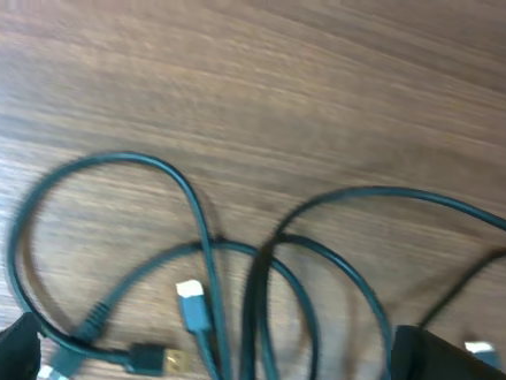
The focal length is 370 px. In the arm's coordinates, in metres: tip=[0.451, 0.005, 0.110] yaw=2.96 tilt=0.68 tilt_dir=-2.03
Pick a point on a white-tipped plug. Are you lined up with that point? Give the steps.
White-tipped plug: at (191, 293)
Spot straight below the gripper: (175, 313)
Error right in the image ≈ 0.007 m
Error up in the image ≈ 0.011 m
Image right, in the arm's axes = (cos(yaw), sin(yaw)) = (cos(2.96), sin(2.96)) = (-0.984, 0.181)
Image up, in the arm's axes = (-sin(yaw), cos(yaw)) = (-0.181, -0.984)
Move = error right × image right + error up × image up = 0.007 × (-0.984, 0.181) + 0.011 × (-0.181, -0.984) = (-0.009, -0.010) m
Goal = tip + move = (0.451, 0.005) + (-0.009, -0.010) = (0.442, -0.005) m
Length of the move = √((-0.009)² + (-0.010)²) = 0.013 m
Lined up (within 0.02 m)? 0.013 < 0.02, so yes
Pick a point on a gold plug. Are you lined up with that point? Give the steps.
Gold plug: at (159, 362)
Spot straight below the gripper: (175, 313)
Error right in the image ≈ -0.009 m
Error up in the image ≈ -0.024 m
Image right, in the arm's axes = (cos(yaw), sin(yaw)) = (cos(2.96), sin(2.96)) = (-0.984, 0.181)
Image up, in the arm's axes = (-sin(yaw), cos(yaw)) = (-0.181, -0.984)
Move = error right × image right + error up × image up = -0.009 × (-0.984, 0.181) + (-0.024) × (-0.181, -0.984) = (0.013, 0.022) m
Goal = tip + move = (0.451, 0.005) + (0.013, 0.022) = (0.464, 0.027) m
Length of the move = √(0.013² + 0.022²) = 0.026 m
Lined up (within 0.02 m)? 0.026 ≥ 0.02, so no
